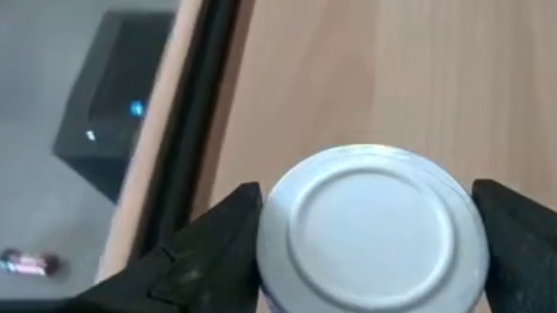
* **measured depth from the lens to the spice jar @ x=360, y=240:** 8.9 centimetres
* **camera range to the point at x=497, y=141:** 23.2 centimetres
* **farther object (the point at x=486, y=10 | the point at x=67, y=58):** the point at x=67, y=58
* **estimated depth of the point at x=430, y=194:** 9.2 centimetres
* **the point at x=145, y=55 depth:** 74.2 centimetres
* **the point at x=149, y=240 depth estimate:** 26.1 centimetres
